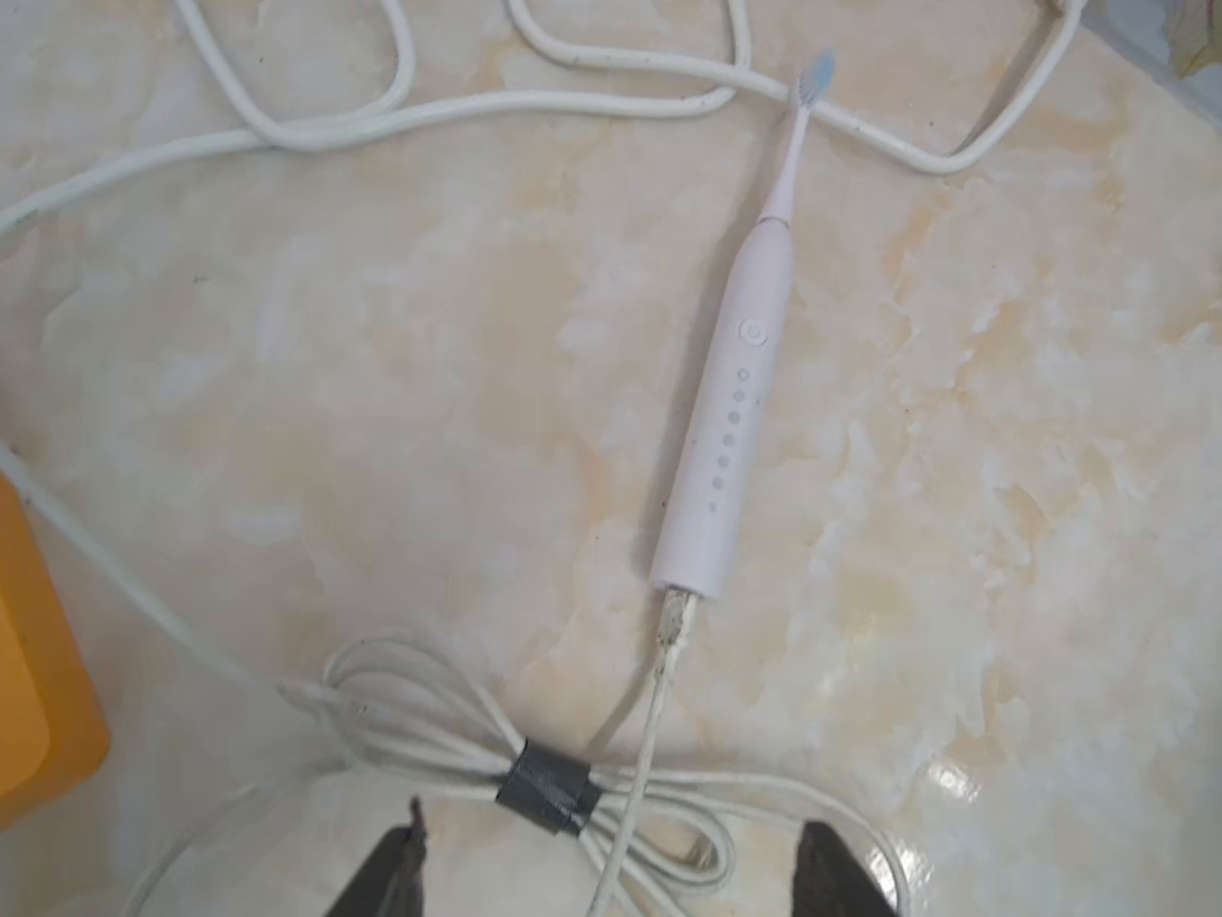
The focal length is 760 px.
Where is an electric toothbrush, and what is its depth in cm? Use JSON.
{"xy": [695, 546], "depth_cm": 24.4}
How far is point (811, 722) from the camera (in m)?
0.25
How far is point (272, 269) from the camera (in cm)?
28.0
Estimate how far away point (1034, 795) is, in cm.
25.3
